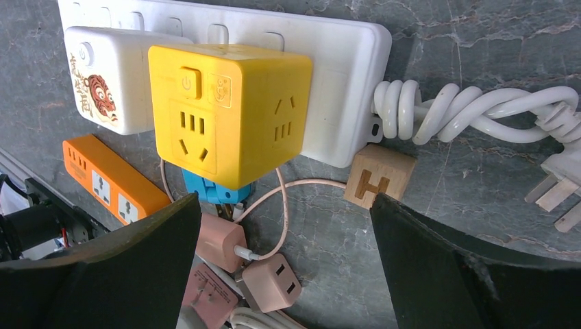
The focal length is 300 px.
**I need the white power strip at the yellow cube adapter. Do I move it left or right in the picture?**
left

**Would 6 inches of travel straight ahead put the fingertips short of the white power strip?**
No.

